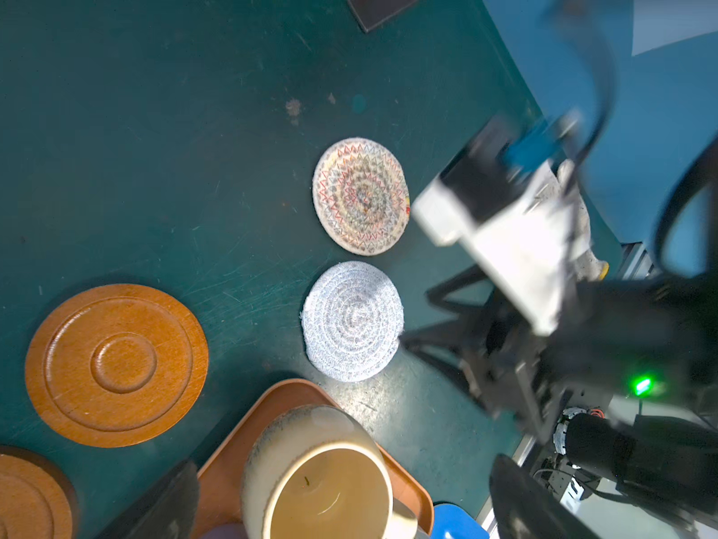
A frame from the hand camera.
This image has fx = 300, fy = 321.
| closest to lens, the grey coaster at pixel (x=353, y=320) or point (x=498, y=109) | The grey coaster at pixel (x=353, y=320) |
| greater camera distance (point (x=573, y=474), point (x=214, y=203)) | Point (x=573, y=474) |
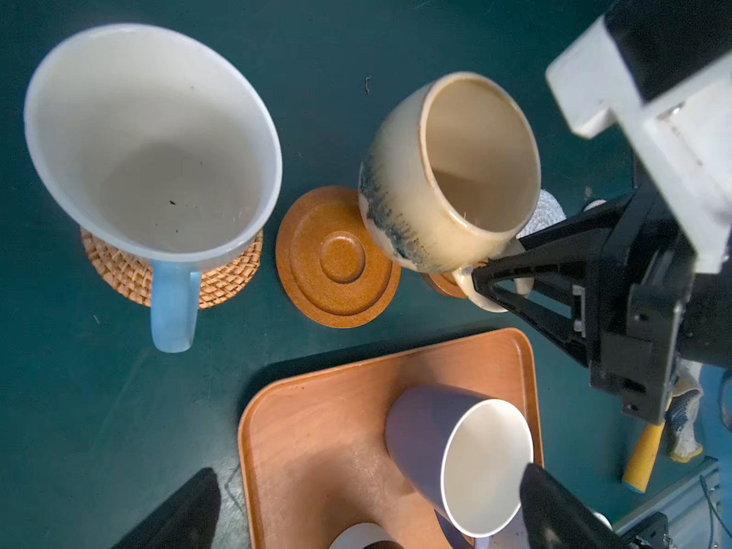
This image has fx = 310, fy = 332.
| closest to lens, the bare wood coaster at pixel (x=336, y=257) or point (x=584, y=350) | Point (x=584, y=350) |
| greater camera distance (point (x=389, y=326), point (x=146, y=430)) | Point (x=389, y=326) |
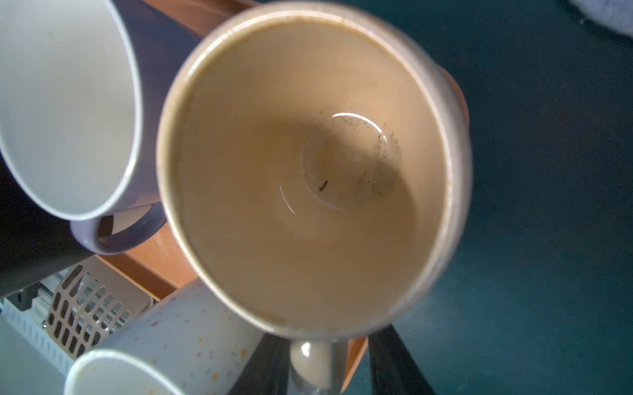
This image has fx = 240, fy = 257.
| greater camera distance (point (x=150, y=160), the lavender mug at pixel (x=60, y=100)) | The lavender mug at pixel (x=60, y=100) |
